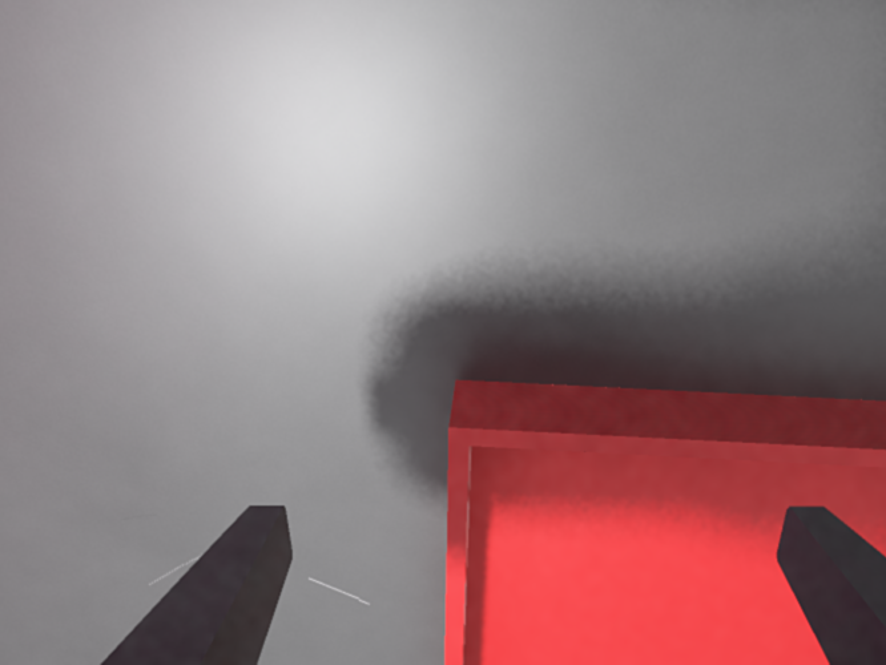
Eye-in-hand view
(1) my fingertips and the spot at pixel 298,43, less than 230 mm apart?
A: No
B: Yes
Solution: B
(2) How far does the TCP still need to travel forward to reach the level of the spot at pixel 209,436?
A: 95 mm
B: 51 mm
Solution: B
